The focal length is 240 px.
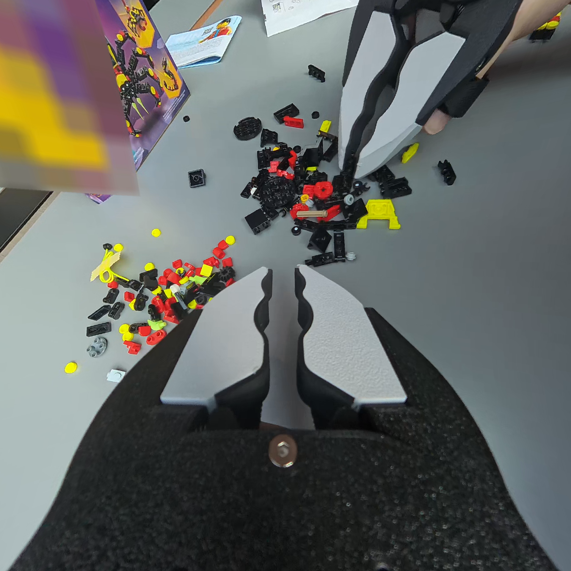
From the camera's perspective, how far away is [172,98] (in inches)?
11.73

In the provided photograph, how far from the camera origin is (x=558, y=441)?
11.9 cm

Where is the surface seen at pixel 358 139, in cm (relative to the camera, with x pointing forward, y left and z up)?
(19.6, -6.0, 12.0)

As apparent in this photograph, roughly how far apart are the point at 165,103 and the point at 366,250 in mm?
305

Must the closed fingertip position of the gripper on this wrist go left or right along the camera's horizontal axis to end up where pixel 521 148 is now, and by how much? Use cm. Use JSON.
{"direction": "right", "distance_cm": 18.4}

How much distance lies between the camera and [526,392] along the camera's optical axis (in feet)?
0.424

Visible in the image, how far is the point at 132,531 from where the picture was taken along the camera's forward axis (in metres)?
0.039

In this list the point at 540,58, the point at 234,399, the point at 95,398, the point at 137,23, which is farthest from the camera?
the point at 137,23

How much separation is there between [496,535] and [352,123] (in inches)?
8.65

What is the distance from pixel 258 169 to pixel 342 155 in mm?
83

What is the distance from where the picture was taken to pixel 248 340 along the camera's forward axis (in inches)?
3.14

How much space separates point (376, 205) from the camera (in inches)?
7.45

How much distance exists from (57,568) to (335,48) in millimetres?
431

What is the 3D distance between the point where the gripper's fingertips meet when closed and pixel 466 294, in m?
0.119

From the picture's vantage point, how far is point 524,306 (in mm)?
145

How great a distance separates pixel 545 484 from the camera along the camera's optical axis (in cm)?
11.4

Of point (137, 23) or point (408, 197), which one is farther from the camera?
point (137, 23)

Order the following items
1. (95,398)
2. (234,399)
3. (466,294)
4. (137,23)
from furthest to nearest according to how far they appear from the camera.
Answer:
(137,23) > (95,398) > (466,294) > (234,399)

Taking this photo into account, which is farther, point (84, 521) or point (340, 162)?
point (340, 162)

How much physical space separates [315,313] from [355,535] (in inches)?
2.39

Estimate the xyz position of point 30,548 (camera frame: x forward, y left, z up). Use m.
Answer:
(0.041, 0.043, -0.045)

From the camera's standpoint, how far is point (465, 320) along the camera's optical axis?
14.9 cm

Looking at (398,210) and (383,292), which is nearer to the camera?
(383,292)

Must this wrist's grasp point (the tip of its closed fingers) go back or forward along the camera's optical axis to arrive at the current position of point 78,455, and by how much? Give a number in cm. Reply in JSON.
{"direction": "back", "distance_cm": 9.2}

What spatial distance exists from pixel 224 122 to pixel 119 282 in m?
0.215

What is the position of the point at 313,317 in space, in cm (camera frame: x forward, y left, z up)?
(9.0, -1.1, -1.2)

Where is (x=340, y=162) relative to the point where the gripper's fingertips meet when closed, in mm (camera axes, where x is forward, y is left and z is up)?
(61, -47, 96)
